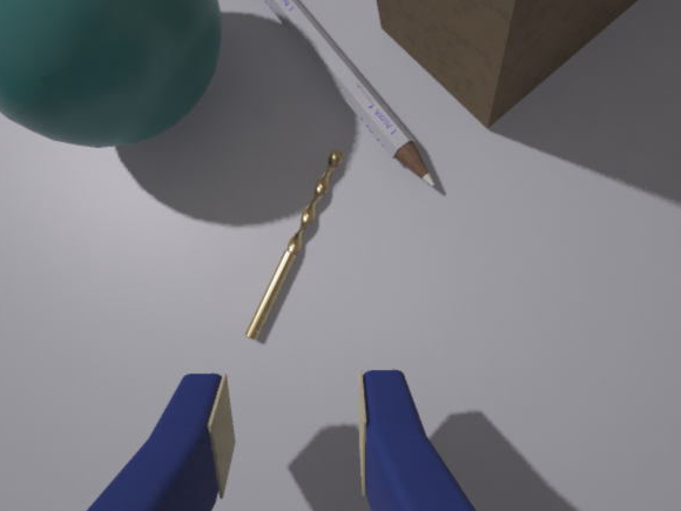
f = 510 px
Find the gripper displacement, left-right and up-down in the camera view, that aligns it with the ball near x=89, y=41. Answer in centimeters. Format: JSON Positive means right and up.
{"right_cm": -4.3, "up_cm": 7.5}

Find the gripper displacement, left-right and up-down in the camera view, that aligns it with the pencil near x=334, y=65. Answer in centimeters. Format: JSON Count right and up as positive.
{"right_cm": 0.9, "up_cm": 6.7}

Find the gripper displacement, left-right and up-down in the camera view, that aligns it with the drill bit near x=291, y=251. Answer in centimeters. Format: JSON Count right and up as positive.
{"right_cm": -0.3, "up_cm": 1.9}

